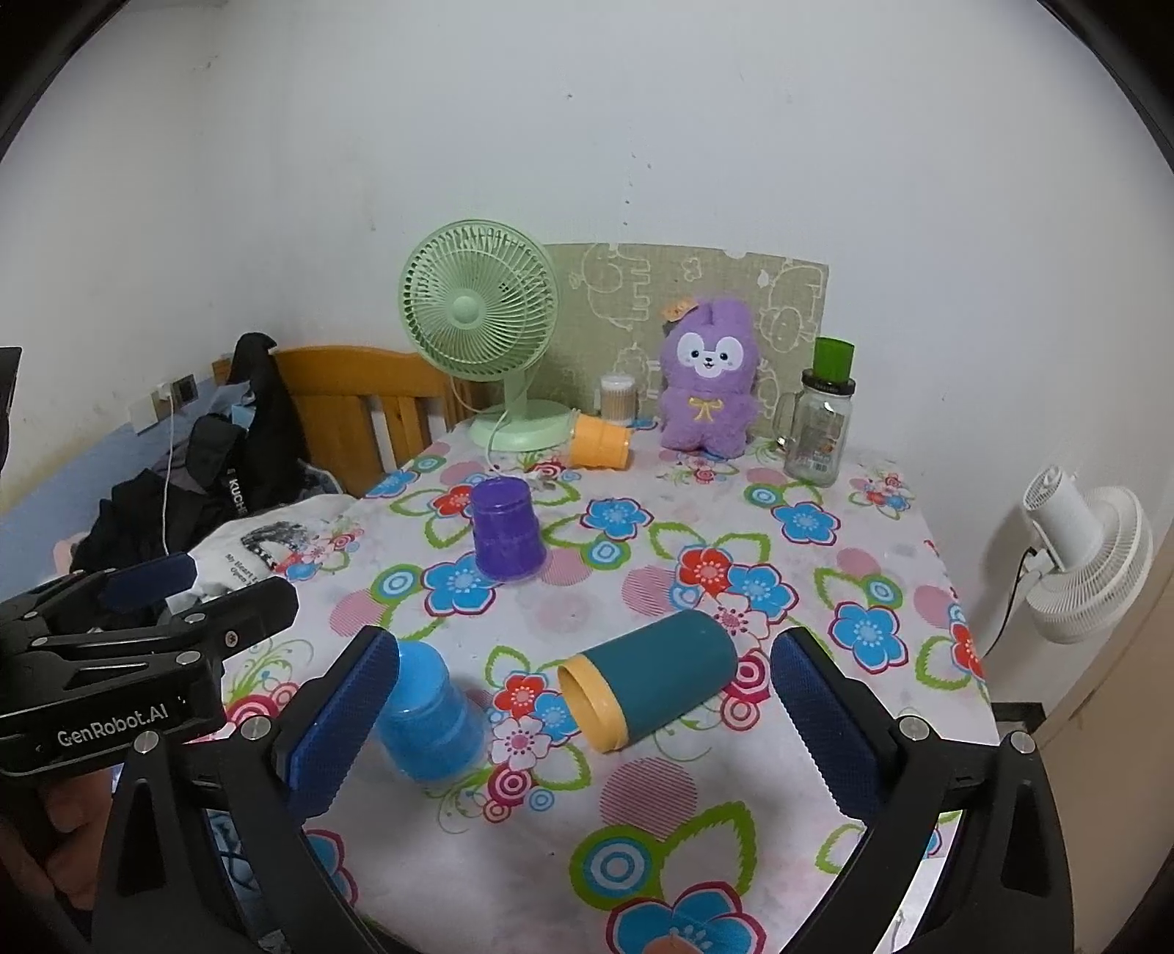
1. Would moving the gripper rightward in the image take it from the purple plush toy at column 711, row 349 toward the purple cup at column 507, row 538?
No.
2. A robot ignoring depth compares the image sizes of the orange cup at column 596, row 442 and the purple cup at column 507, row 538. Would it overestimate or underestimate the true size of the orange cup at column 596, row 442 relative to the purple cup at column 507, row 538?
Underestimate.
3. If a sheet were pulled sideways across the picture so it covered the purple plush toy at column 711, row 349 before the green fan at column 478, row 293, which side would it come from, left or right?
Right.
4. If your eyes travel down the frame, which of the orange cup at column 596, row 442 or the green fan at column 478, row 293 is the final one they meet?
The orange cup.
5. If the purple plush toy at column 711, row 349 and the blue cup at column 434, row 733 were towed in a line straight toward the camera, would the blue cup at column 434, row 733 be in front?
Yes.
